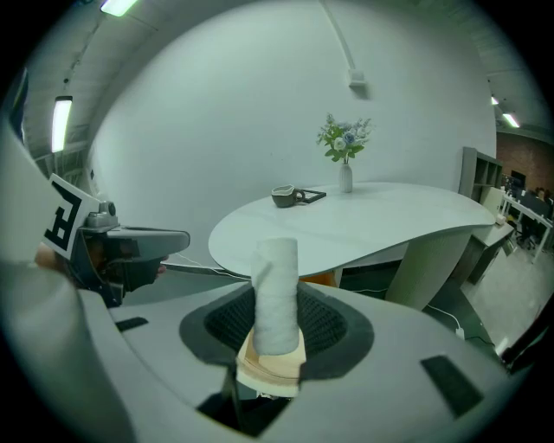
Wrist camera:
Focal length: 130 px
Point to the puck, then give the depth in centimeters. No puck in view
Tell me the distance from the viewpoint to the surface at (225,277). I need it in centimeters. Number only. 117.7
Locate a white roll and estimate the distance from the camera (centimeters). (278,291), 9.2 centimeters
